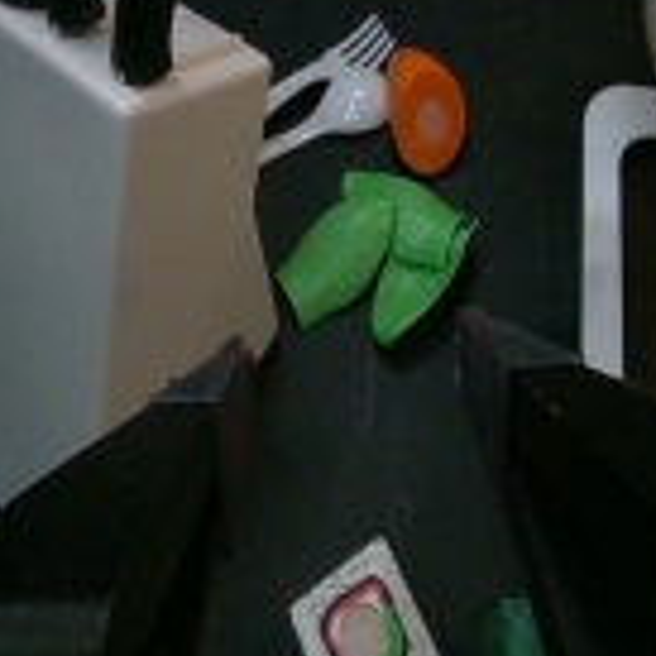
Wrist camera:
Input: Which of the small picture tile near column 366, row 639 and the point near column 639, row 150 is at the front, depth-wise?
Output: the small picture tile
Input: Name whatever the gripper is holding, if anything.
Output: Nothing; its jaws are open.
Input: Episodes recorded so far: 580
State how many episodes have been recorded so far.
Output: 580 episodes
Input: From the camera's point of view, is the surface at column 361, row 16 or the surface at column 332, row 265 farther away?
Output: the surface at column 361, row 16
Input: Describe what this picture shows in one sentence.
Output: A gripper's two dark jaws reach over a dark surface with a bright green object, an orange oval object, a white fork and spoon, a pale knife block and a small picture tile.
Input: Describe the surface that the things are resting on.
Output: They are on a dark, nearly black flat surface.
